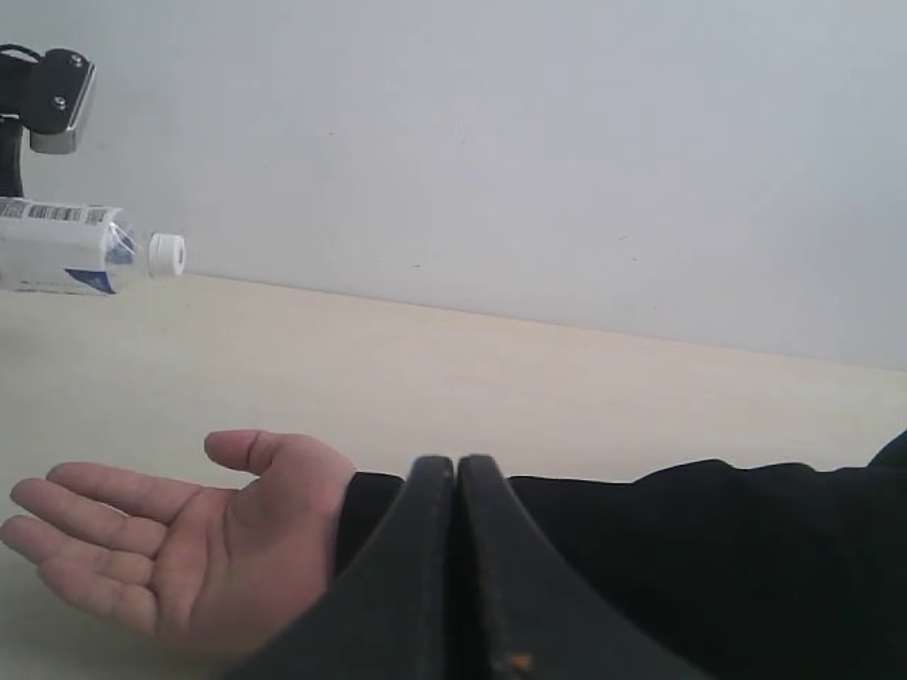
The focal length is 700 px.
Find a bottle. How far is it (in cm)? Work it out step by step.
Location: (58, 248)
Edge pixels: (89, 293), (94, 205)
Size in pixels = √((94 - 89)² + (293 - 205)²) = 88 px
True size ≈ 4.6 cm
Depth = focal length · true size / size in pixels = 700 · 4.6 / 88 = 36.6 cm
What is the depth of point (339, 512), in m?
0.245
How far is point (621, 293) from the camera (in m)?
0.695
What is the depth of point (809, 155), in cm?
61.5
